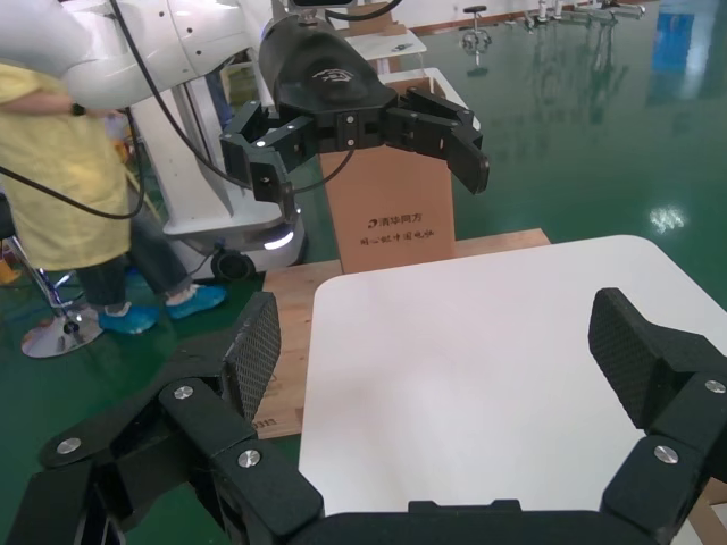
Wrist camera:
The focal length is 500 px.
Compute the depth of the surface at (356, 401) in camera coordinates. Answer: 65.6 centimetres
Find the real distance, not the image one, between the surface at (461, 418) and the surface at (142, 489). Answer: 54.8 centimetres
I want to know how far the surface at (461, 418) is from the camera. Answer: 60.2 centimetres
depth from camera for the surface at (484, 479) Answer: 52.7 centimetres
